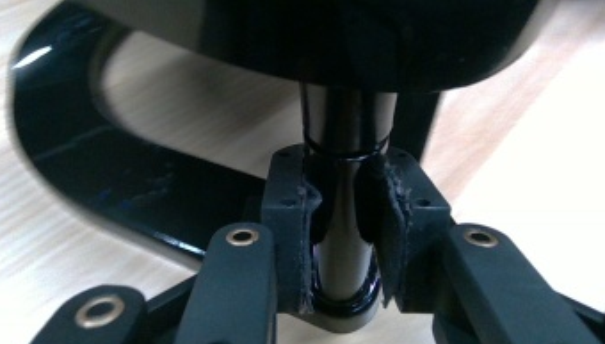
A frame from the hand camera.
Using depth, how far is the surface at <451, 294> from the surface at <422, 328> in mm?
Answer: 61 mm
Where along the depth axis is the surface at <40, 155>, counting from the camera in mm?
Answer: 163 mm
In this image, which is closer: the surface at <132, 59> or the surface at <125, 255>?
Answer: the surface at <125, 255>
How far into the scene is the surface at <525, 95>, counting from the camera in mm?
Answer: 193 mm
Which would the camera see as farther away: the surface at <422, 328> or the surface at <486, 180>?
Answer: the surface at <486, 180>
